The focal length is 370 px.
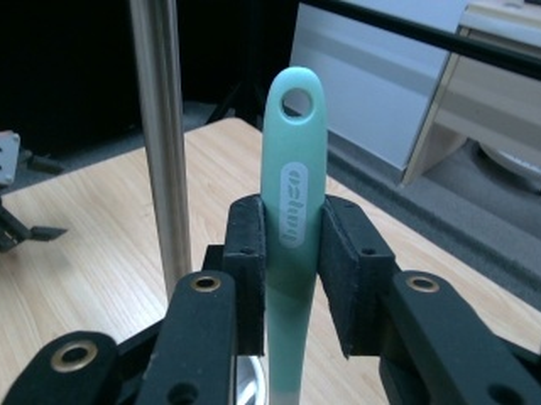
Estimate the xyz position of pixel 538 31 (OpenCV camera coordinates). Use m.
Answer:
(0.756, -0.485, 1.052)

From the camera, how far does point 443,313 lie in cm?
6.2

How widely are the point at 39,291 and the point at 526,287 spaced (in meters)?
1.420

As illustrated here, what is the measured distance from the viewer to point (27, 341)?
379 millimetres

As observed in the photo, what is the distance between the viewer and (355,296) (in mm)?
77

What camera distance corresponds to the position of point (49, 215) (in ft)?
1.718

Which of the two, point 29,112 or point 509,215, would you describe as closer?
point 29,112

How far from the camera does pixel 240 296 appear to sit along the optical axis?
0.077m

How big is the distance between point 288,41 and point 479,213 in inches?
41.18

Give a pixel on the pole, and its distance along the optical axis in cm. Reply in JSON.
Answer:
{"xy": [159, 144], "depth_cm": 17.1}

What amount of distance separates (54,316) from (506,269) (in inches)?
55.59

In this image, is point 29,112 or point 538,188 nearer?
point 29,112

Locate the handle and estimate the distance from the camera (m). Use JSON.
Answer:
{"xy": [291, 194], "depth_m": 0.096}

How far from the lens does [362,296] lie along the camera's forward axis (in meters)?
0.077

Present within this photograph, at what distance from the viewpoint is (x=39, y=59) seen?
1260 millimetres

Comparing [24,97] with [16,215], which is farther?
[24,97]

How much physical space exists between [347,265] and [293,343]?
62 millimetres

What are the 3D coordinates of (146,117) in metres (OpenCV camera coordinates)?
(-0.056, -0.039, 0.165)

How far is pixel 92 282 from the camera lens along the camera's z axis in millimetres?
444
